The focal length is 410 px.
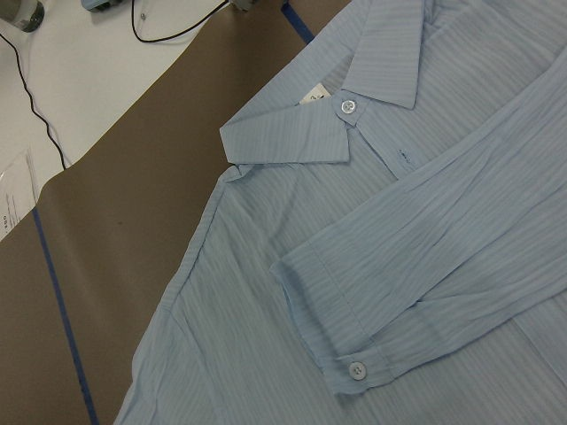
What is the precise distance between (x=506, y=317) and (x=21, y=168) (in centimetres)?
80.6

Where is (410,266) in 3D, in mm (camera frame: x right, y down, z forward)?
(92, 40, 300)

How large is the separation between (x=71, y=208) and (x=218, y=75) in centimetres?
24.5

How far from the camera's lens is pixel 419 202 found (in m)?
0.31

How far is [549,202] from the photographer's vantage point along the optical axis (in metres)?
0.27

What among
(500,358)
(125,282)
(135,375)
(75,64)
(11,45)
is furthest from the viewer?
(11,45)

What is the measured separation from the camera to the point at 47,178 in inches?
28.05

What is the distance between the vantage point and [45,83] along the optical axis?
770 mm

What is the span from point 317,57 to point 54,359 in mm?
433

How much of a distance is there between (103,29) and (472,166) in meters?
0.68

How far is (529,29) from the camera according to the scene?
29.4cm

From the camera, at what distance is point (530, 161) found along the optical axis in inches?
10.89

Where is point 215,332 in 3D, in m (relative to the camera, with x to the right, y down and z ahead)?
(-0.062, 0.109, 0.369)

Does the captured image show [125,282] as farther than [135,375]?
Yes

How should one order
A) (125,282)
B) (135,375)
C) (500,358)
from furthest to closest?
(125,282)
(135,375)
(500,358)

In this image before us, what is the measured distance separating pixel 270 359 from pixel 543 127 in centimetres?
26.7

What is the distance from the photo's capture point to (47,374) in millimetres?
464

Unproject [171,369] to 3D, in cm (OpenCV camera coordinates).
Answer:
(-10.6, 14.9, 38.4)

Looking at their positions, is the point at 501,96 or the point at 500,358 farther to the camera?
the point at 501,96

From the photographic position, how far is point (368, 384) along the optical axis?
0.30 meters

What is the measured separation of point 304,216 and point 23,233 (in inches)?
15.90

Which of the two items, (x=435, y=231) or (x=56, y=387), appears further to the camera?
(x=56, y=387)

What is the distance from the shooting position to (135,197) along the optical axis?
450 mm
